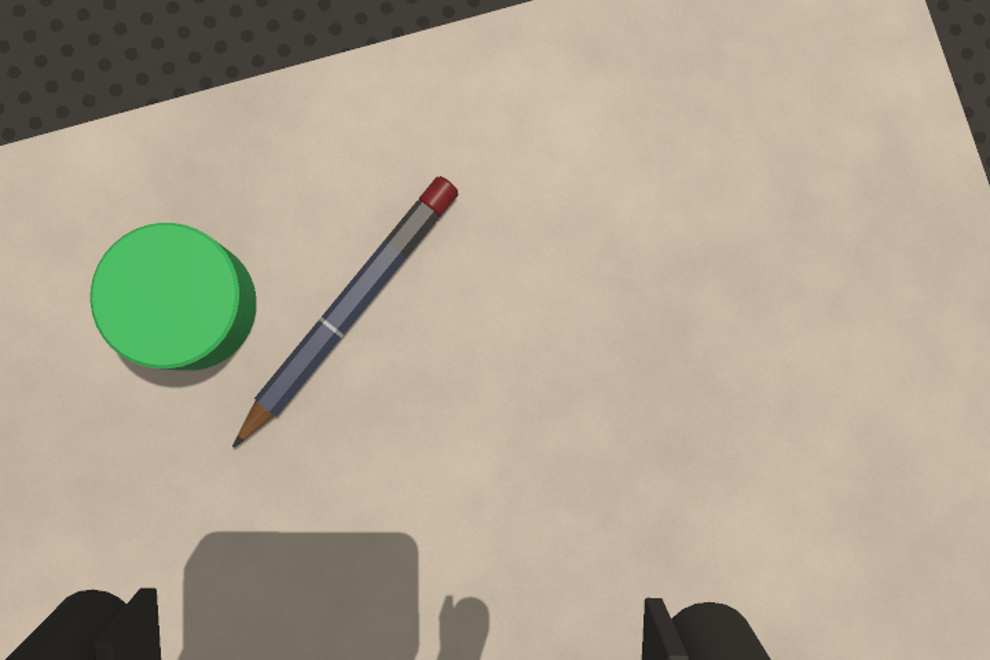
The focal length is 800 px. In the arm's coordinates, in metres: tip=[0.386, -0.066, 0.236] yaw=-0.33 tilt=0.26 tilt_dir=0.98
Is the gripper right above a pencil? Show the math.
Pencil: pixel (348, 305)
Spot straight below the gripper: (411, 484)
Gap right in the picture: about -0.023 m
Gap up in the picture: about 0.065 m
Picture right, in the arm's axes = (cos(yaw), sin(yaw)) = (cos(-0.33), sin(-0.33)) = (0.946, -0.324)
Picture up, in the arm's axes = (-sin(yaw), cos(yaw)) = (0.324, 0.946)
Move = gap right * picture right + gap up * picture up = -0.023 * (0.946, -0.324) + 0.065 * (0.324, 0.946) = (-0.001, 0.069) m
Target = tip + move = (0.386, -0.066) + (-0.001, 0.069) = (0.385, 0.003) m
Distance to move = sqrt((-0.001)^2 + 0.069^2) = 0.069 m
Lined up (within 0.02 m)? 0.069 >= 0.02, so no
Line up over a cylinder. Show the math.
Cylinder: pixel (172, 299)
Spot straight below the gripper: (411, 484)
Gap right in the picture: about -0.079 m
Gap up in the picture: about 0.064 m
Picture right, in the arm's axes = (cos(yaw), sin(yaw)) = (cos(-0.33), sin(-0.33)) = (0.946, -0.324)
Picture up, in the arm's axes = (-sin(yaw), cos(yaw)) = (0.324, 0.946)
Move = gap right * picture right + gap up * picture up = -0.079 * (0.946, -0.324) + 0.064 * (0.324, 0.946) = (-0.054, 0.086) m
Target = tip + move = (0.386, -0.066) + (-0.054, 0.086) = (0.332, 0.020) m
Distance to move = sqrt((-0.054)^2 + 0.086^2) = 0.102 m
Lined up before the move (within 0.02 m)? 0.102 >= 0.02, so no
